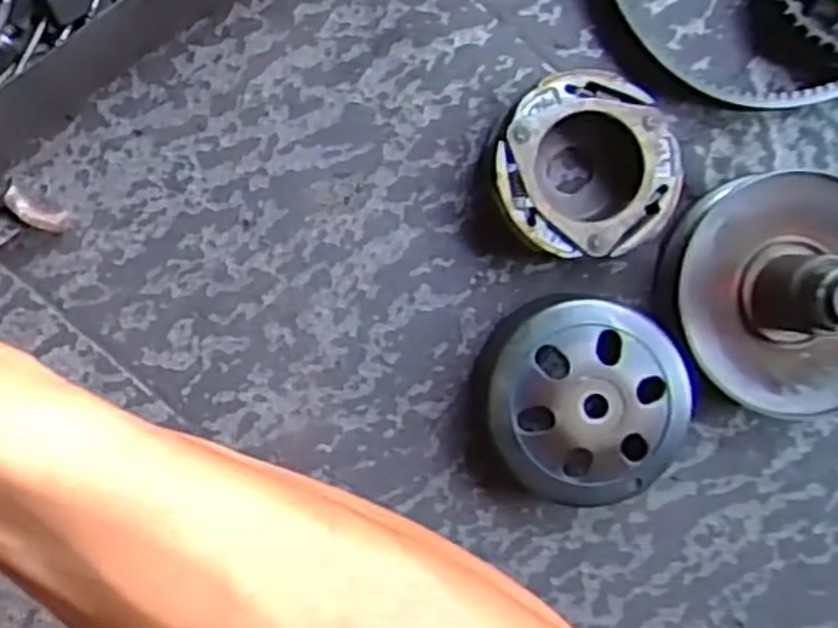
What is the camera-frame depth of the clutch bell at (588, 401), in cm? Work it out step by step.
Opposite edges: (585, 297), (585, 506)
Physical size across the view: about 12.1 cm
Apparent size = 506 - 297 = 209 px
Focal length: about 870 px
Depth = focal length * physical size / apparent size = 870 * 12.1 / 209 = 50.4 cm
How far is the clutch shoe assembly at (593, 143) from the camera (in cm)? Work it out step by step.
Opposite edges: (492, 164), (682, 164)
Physical size across the view: about 11.0 cm
Apparent size = 682 - 492 = 190 px
Depth = focal length * physical size / apparent size = 870 * 11.0 / 190 = 50.4 cm
